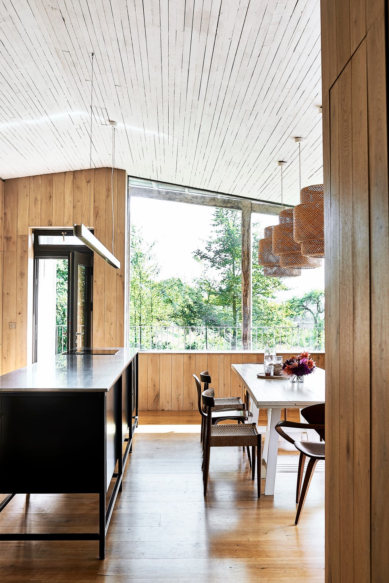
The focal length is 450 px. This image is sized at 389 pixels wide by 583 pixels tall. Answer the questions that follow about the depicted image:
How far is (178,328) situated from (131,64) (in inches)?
152

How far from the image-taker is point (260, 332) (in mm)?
6625

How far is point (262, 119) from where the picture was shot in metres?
3.97

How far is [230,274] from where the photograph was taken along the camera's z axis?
664cm

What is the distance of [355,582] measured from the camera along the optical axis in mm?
1269

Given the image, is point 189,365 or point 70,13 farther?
point 189,365

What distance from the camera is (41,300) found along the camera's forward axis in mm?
6340

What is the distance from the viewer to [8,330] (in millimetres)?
6000

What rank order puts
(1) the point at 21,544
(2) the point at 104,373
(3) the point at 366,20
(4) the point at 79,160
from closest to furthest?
(3) the point at 366,20 → (1) the point at 21,544 → (2) the point at 104,373 → (4) the point at 79,160

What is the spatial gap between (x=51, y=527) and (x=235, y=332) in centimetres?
413

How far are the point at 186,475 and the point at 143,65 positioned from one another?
329 cm

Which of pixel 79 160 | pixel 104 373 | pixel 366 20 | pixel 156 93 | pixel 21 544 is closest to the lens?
pixel 366 20

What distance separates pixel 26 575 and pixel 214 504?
134 cm

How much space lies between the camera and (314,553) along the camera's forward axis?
257 centimetres

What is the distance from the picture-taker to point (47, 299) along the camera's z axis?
6398 millimetres

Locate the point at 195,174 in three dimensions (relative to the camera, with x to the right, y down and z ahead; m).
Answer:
(0.01, -1.55, 5.97)

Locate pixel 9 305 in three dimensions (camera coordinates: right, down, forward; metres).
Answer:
(-2.46, 0.19, 6.00)

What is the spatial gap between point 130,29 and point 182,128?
1595 mm

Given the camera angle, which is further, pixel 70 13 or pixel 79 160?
pixel 79 160

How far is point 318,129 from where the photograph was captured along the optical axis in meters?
3.98

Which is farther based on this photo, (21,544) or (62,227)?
(62,227)

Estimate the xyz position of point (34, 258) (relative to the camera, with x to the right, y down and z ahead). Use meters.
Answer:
(-2.21, -0.45, 6.23)

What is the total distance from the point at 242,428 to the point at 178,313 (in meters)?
3.12
